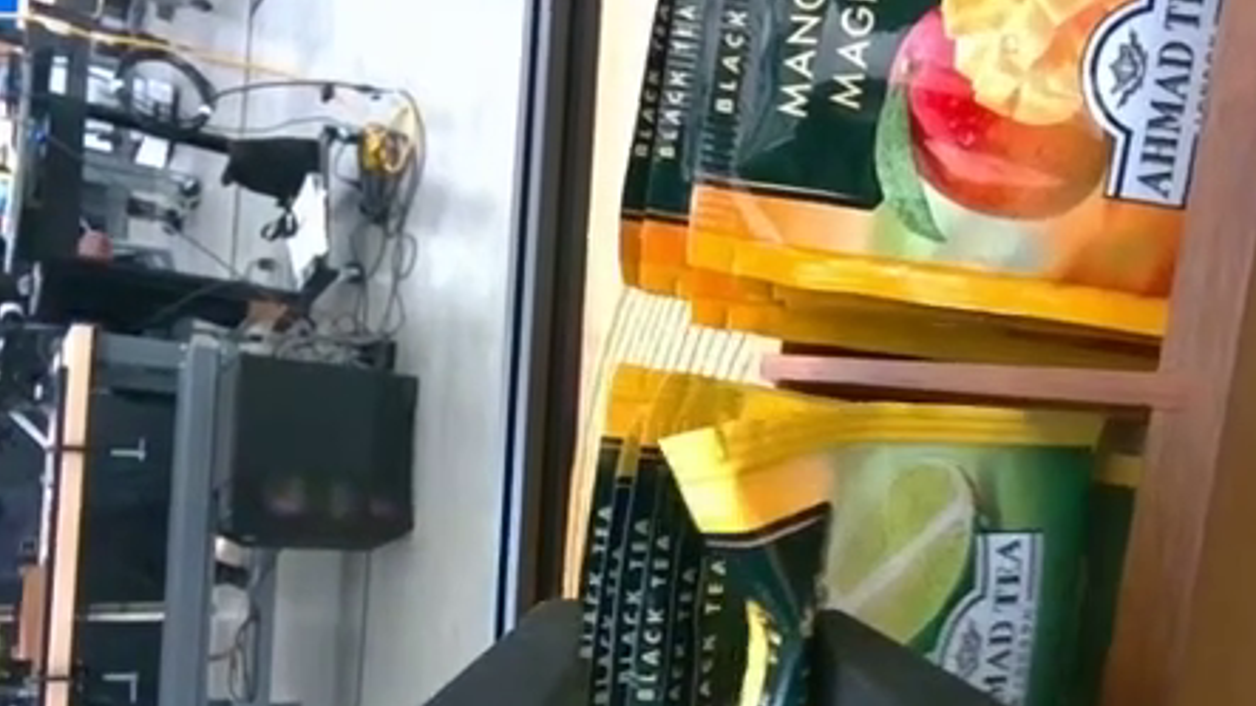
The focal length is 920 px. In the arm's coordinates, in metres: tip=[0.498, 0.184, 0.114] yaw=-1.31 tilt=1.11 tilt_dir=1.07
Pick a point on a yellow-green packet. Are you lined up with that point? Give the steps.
Yellow-green packet: at (764, 693)
Where the gripper would land, going straight down: (763, 651)
Gap right in the picture ≈ 0.006 m
Gap up in the picture ≈ -0.006 m
Picture right, in the arm's axes = (cos(yaw), sin(yaw)) = (cos(-1.31), sin(-1.31)) = (0.258, -0.966)
Picture up, in the arm's axes = (-sin(yaw), cos(yaw)) = (0.966, 0.258)
Move = gap right · picture right + gap up · picture up = 0.006 · (0.258, -0.966) + (-0.006) · (0.966, 0.258) = (-0.004, -0.007) m
Goal = tip + move = (0.498, 0.184) + (-0.004, -0.007) = (0.494, 0.177) m
Distance to move = √((-0.004)² + (-0.007)²) = 0.008 m
Lined up (within 0.02 m)? 0.008 < 0.02, so yes
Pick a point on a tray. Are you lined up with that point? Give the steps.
Tray: at (1251, 389)
Where the gripper would land, going straight down: (763, 651)
Gap right in the picture ≈ 0.047 m
Gap up in the picture ≈ 0.027 m
Picture right, in the arm's axes = (cos(yaw), sin(yaw)) = (cos(-1.31), sin(-1.31)) = (0.258, -0.966)
Picture up, in the arm's axes = (-sin(yaw), cos(yaw)) = (0.966, 0.258)
Move = gap right · picture right + gap up · picture up = 0.047 · (0.258, -0.966) + 0.027 · (0.966, 0.258) = (0.038, -0.038) m
Goal = tip + move = (0.498, 0.184) + (0.038, -0.038) = (0.536, 0.146) m
Distance to move = √(0.038² + (-0.038)²) = 0.054 m
Lined up (within 0.02 m)? 0.054 ≥ 0.02, so no
